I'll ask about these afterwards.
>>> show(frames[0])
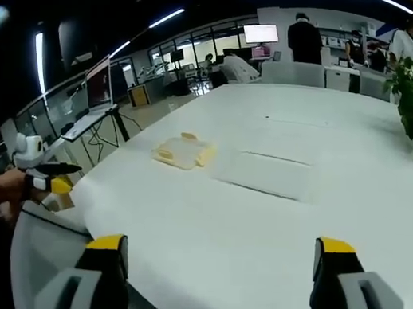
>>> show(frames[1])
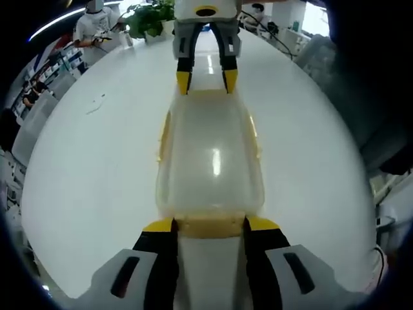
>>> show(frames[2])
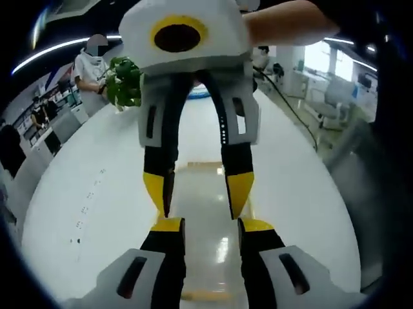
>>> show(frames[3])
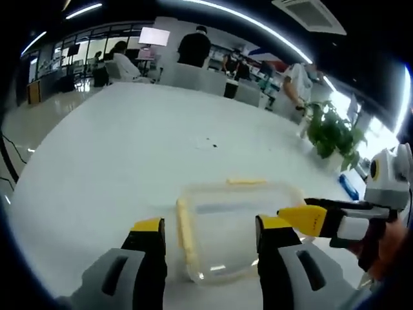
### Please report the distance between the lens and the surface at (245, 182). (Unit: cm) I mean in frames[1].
14.3 centimeters

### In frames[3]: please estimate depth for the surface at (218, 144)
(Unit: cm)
35.8 centimeters

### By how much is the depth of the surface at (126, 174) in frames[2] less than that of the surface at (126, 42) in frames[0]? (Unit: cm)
403.3 centimeters

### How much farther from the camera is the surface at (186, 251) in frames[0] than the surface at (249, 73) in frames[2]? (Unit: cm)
13.3 centimeters

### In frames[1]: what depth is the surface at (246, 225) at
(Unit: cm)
9.6 centimeters

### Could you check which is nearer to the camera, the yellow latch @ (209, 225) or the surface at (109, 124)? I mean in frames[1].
The yellow latch @ (209, 225)

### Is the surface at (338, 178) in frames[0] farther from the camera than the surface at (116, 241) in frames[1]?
Yes

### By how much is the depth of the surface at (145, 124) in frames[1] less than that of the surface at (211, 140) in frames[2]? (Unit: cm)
17.4 centimeters

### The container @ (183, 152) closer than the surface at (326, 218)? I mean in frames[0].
No

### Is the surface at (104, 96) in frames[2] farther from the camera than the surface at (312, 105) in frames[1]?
Yes

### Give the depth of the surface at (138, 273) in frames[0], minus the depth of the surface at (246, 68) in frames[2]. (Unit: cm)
11.1 centimeters

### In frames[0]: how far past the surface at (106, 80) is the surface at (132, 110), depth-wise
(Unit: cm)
411.1 centimeters

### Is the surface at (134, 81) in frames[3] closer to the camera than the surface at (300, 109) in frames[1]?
No

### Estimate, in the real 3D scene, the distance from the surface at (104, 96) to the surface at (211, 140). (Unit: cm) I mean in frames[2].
116.5 centimeters

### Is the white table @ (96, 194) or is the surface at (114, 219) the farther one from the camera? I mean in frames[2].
The white table @ (96, 194)

